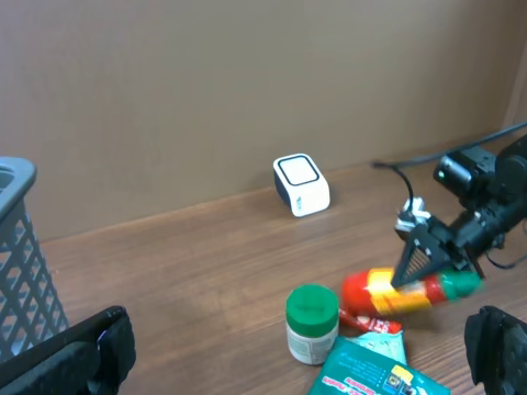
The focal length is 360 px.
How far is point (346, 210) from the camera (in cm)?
75.7
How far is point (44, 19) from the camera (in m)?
0.54
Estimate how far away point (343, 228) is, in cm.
70.0
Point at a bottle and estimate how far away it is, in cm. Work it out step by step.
Location: (371, 300)
Edge pixels: (343, 296), (481, 279)
Size in the image = sqrt((481 - 343)^2 + (296 - 279)^2) = 139 px
Real size: about 18.1 cm
Distance from the camera = focal length * real size / size in the image = 360 * 18.1 / 139 = 46.9 cm
